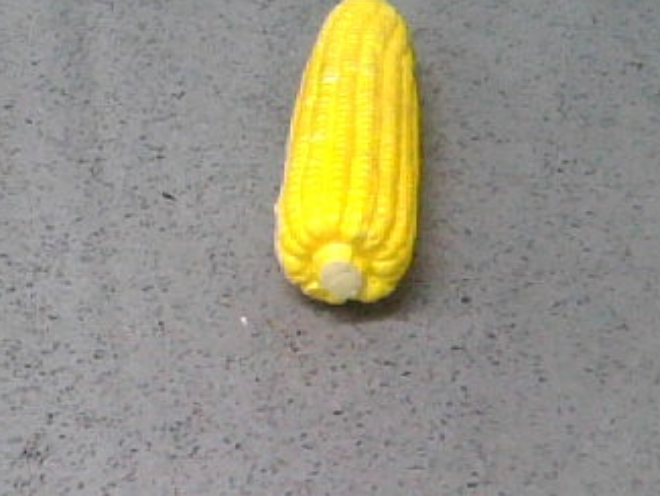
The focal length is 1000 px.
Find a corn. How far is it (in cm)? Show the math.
Pixel: (350, 196)
Opposite edges: (289, 141), (419, 150)
Apparent size = √((419 − 289)² + (150 − 141)²) = 130 px
Real size ≈ 4.8 cm
Depth = focal length × real size ÷ apparent size = 1000 × 4.8 ÷ 130 = 36.9 cm
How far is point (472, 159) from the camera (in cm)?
42.3
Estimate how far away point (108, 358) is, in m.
0.357
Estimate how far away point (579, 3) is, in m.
0.495
